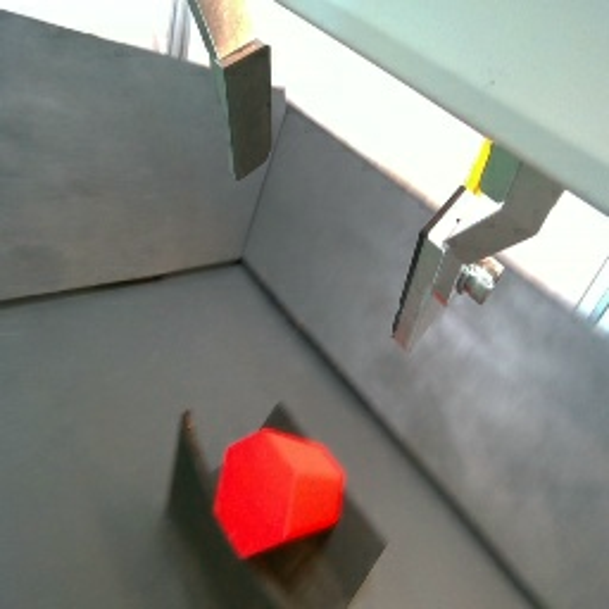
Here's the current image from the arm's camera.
* **point (x=553, y=462) distance from lens:** 34.6 centimeters
* **depth of point (x=281, y=286):** 48.6 centimeters
* **point (x=448, y=331) z-depth:** 41.2 centimeters
* **estimated depth of point (x=184, y=72):** 47.5 centimeters
* **point (x=476, y=500) rearward offset from point (x=86, y=415):** 5.7 centimeters
* **point (x=86, y=415) to point (x=184, y=72) dist:** 34.3 centimeters
* **lens-to-point (x=350, y=298) distance:** 45.6 centimeters
